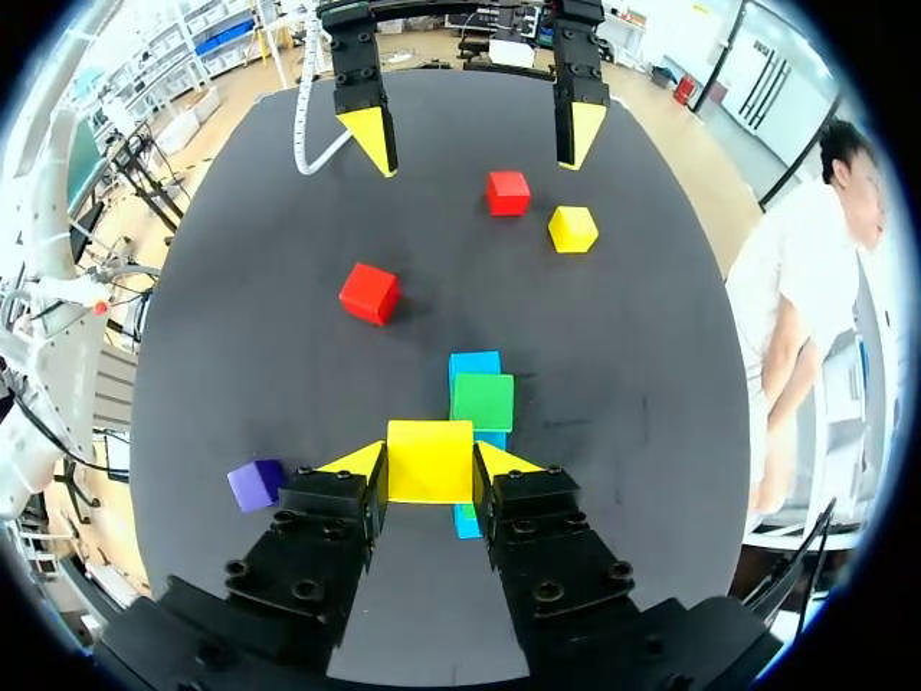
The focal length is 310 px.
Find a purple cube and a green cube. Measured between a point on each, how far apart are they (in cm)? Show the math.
Purple cube: pixel (256, 481), depth: about 15.3 cm
Green cube: pixel (481, 396), depth: about 14.9 cm
Offset across the image: about 15.2 cm
Depth offset = 15.3 - 14.9 = 0.4 cm
Distance = sqrt(offset across the image^2 + depth offset^2) = sqrt(15.2^2 + 0.4^2) = 15.2 cm
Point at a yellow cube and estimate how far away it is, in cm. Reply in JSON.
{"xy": [573, 231], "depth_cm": 22.2}
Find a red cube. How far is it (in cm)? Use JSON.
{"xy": [507, 190], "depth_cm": 23.3}
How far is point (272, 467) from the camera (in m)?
0.175
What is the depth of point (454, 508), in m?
0.180
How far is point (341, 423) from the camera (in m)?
0.198
